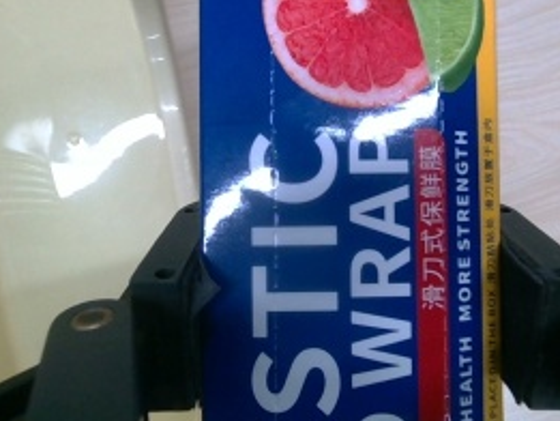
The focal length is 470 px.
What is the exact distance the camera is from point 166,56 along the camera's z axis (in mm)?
192

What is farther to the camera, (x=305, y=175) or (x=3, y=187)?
(x=3, y=187)

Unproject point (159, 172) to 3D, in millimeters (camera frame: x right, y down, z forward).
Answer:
(-84, -27, 331)

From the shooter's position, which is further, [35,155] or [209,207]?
[35,155]

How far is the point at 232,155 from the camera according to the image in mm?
82

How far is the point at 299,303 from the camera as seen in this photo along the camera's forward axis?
81 mm

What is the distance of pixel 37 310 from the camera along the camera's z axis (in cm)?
32.2

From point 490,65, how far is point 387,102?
0.80 inches

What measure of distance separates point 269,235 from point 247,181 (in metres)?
0.01

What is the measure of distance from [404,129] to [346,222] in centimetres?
1.9

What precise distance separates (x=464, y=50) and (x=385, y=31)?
0.01 m

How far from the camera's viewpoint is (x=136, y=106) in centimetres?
32.7

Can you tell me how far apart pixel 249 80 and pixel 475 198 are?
4.5 cm

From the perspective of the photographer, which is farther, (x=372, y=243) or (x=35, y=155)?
(x=35, y=155)

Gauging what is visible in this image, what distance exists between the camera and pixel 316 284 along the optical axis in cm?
8.1

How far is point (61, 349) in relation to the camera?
6.3 centimetres

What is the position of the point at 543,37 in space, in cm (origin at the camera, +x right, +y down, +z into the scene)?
(21.0, -13.8, 35.8)

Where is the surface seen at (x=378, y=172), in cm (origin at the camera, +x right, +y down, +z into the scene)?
(1.7, -0.7, 8.1)

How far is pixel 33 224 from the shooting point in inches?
12.66

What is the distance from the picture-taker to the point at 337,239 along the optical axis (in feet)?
0.27
